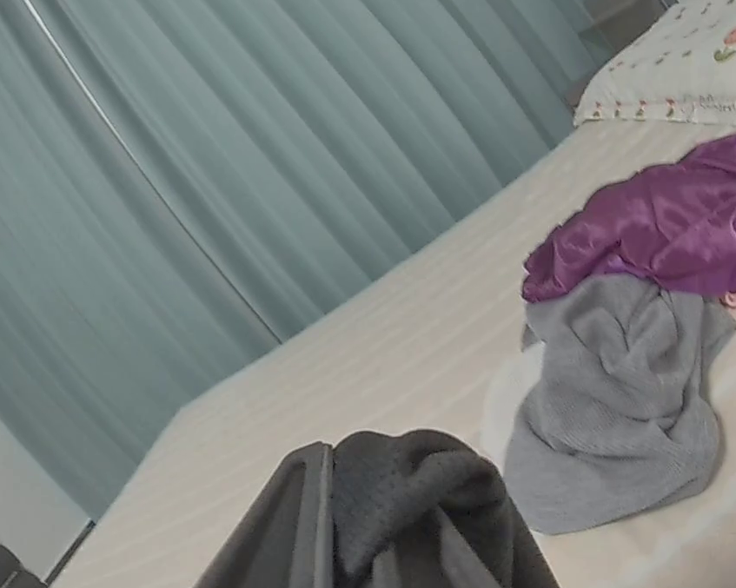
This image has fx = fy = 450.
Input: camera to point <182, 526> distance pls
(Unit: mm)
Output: around 697 mm
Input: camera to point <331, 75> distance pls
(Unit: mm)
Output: around 1361 mm
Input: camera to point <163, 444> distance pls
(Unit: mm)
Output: around 1220 mm
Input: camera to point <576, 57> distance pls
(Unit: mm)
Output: around 1375 mm
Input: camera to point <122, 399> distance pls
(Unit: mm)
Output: around 1820 mm
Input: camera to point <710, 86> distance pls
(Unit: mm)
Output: around 565 mm
